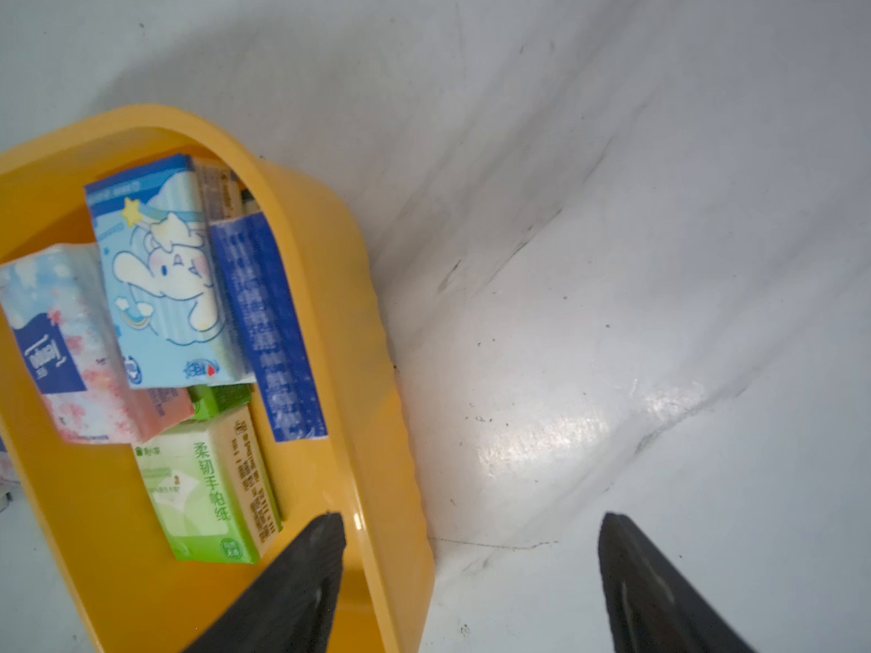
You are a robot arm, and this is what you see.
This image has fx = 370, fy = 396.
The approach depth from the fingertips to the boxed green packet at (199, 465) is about 0.068 metres.
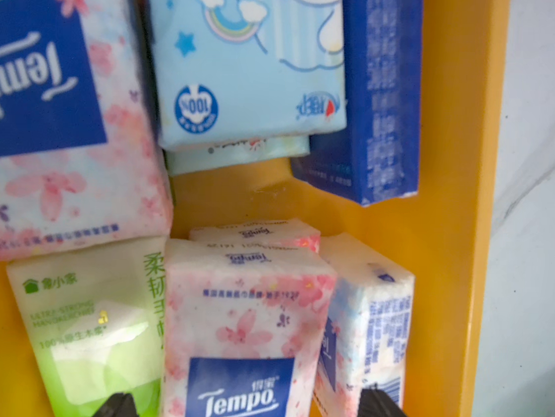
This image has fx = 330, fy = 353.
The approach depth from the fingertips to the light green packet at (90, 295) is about 0.026 metres.
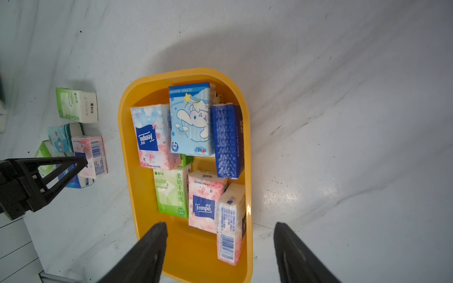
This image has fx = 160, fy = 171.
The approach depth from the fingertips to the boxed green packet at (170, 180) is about 0.118 metres.
